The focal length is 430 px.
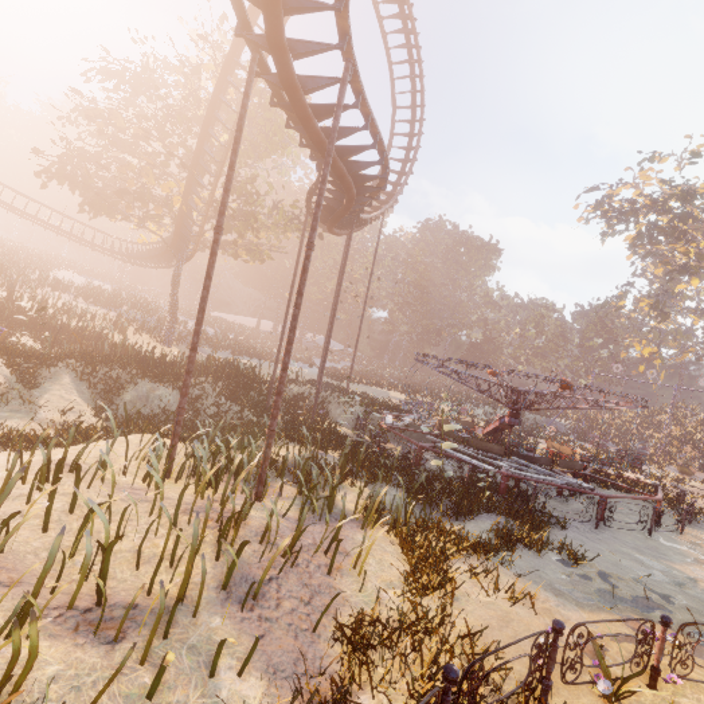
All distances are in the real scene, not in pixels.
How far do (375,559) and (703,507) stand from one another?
17.7 meters

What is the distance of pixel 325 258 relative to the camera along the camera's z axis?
75328mm

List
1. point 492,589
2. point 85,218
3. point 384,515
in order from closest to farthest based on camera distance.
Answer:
1. point 492,589
2. point 384,515
3. point 85,218

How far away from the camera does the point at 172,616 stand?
4.75m

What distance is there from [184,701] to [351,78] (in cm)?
1053

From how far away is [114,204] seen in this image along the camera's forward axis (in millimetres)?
26517

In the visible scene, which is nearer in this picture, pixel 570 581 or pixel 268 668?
pixel 268 668

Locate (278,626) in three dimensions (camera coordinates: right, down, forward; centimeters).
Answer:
(-94, 357, 563)

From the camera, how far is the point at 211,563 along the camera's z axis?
20.9 feet

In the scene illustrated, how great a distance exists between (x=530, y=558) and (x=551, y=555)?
80 cm

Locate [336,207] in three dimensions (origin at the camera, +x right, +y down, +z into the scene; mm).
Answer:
(-534, -5395, 16118)

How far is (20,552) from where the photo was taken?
18.3 ft

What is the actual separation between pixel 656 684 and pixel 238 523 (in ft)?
20.9

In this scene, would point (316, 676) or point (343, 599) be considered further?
point (343, 599)

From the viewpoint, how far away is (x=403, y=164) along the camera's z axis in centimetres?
2920

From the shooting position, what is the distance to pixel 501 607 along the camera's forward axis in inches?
283

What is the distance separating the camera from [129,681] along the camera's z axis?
4191 mm

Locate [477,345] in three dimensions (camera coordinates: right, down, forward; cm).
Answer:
(1791, -83, 6009)

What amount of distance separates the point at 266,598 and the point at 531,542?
21.9 feet

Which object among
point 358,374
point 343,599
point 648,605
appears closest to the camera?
point 343,599

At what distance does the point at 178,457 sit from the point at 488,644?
820cm

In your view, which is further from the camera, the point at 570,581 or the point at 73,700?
the point at 570,581

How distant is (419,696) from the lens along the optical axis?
15.0 feet
